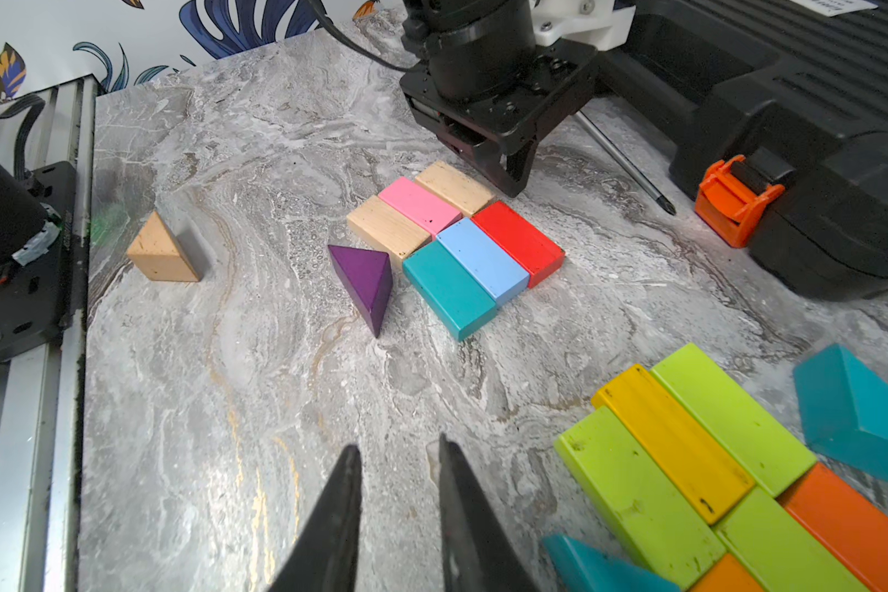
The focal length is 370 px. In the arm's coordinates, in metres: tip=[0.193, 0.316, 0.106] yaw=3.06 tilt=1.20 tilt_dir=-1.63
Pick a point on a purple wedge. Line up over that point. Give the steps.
Purple wedge: at (365, 281)
Going straight down, the gripper lands at: (415, 527)
Gap right in the image: about -0.027 m
Gap up in the image: about 0.109 m
Image right, in the arm's axes = (cos(yaw), sin(yaw)) = (cos(3.06), sin(3.06)) = (-0.997, 0.082)
Image up, in the arm's axes = (-sin(yaw), cos(yaw)) = (-0.082, -0.997)
Move = gap right * image right + gap up * image up = -0.027 * (-0.997, 0.082) + 0.109 * (-0.082, -0.997) = (0.018, -0.111) m
Goal = tip + move = (0.193, 0.316) + (0.018, -0.111) = (0.211, 0.205) m
Length of the move = sqrt(0.018^2 + (-0.111)^2) = 0.112 m
Lined up before the move (within 0.02 m)? 0.112 >= 0.02, so no
